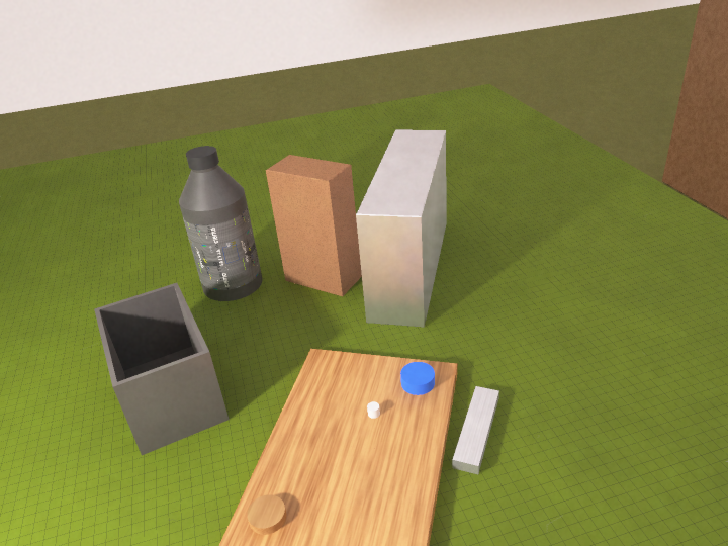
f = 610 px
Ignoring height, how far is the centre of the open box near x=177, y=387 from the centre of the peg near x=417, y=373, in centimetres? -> 22.1 cm
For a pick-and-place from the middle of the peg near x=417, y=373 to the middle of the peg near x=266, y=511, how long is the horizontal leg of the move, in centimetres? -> 16.7 cm
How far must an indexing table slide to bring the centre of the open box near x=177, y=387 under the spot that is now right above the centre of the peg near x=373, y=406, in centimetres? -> 18.8 cm
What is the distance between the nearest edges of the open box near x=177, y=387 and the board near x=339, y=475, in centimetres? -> 4.6 cm
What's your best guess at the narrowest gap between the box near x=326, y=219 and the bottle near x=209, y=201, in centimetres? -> 2.7 cm
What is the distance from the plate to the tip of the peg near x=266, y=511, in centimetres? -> 0.7 cm
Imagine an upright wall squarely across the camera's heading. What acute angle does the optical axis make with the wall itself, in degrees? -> 56°
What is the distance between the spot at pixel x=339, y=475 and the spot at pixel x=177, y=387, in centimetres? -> 14.4 cm
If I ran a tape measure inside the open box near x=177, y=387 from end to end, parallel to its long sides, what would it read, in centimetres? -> 10.6 cm
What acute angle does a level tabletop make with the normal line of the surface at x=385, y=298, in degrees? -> 0°
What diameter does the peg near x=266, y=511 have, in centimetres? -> 2.6 cm
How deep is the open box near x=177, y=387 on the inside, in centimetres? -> 7.2 cm
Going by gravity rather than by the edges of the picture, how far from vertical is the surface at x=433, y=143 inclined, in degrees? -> 90°
